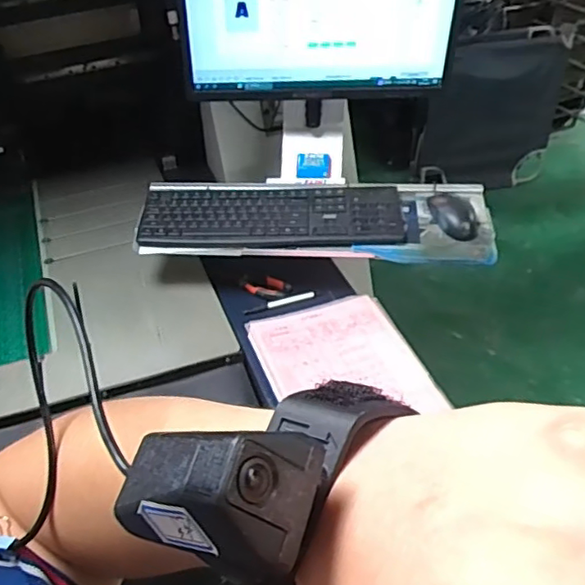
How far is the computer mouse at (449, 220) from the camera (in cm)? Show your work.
Edge pixels: (431, 217), (477, 217)
True span ≈ 7.6 cm
Span in pixels = 477 - 431 = 46 px
Focal length ≈ 600 px
Distance = focal length * true span / span in pixels = 600 * 7.6 / 46 = 99.1 cm
